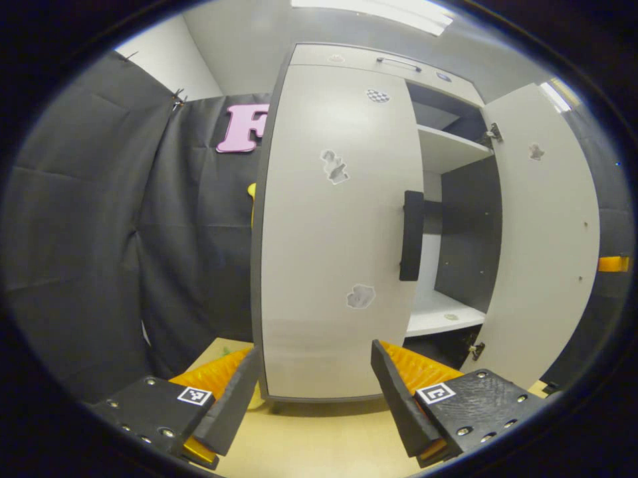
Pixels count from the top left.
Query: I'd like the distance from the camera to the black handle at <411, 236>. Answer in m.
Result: 0.149 m.
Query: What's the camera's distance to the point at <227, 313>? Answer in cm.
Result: 41.4 cm.
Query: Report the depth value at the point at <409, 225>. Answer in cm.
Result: 14.9 cm.
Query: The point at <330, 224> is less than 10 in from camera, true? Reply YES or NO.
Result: YES.
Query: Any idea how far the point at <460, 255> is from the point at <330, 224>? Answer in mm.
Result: 237 mm.
